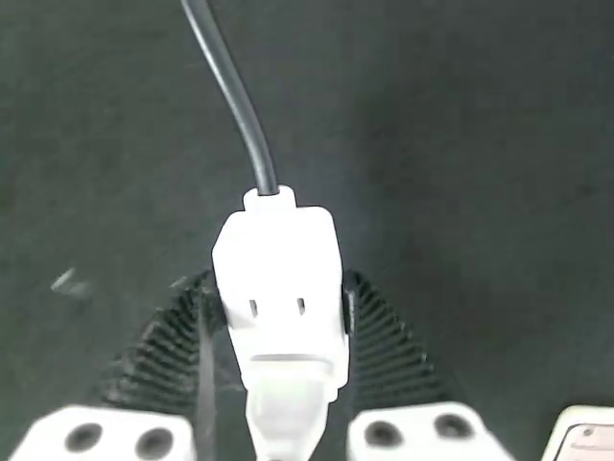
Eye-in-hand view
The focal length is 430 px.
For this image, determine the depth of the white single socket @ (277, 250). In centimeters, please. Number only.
11.3

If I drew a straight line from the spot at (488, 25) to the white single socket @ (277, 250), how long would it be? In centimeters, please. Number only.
12.0

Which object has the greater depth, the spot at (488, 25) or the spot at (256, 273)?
spot at (488, 25)

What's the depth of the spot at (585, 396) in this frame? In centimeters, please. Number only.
21.1

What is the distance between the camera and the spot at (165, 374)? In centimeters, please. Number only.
8.9

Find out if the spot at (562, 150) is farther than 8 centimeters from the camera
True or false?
true

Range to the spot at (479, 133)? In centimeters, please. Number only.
17.4

